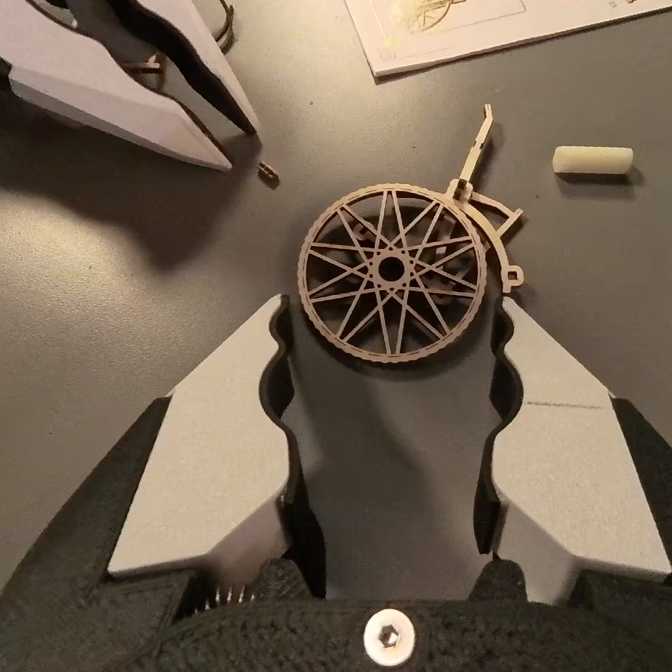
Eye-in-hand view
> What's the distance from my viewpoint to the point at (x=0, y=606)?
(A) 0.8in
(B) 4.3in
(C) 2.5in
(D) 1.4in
C
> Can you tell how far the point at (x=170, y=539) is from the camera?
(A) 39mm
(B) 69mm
B
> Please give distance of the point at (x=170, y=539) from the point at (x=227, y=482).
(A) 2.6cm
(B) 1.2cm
B
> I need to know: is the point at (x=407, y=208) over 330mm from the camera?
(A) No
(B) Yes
A
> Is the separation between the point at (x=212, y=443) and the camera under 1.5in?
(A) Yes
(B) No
B
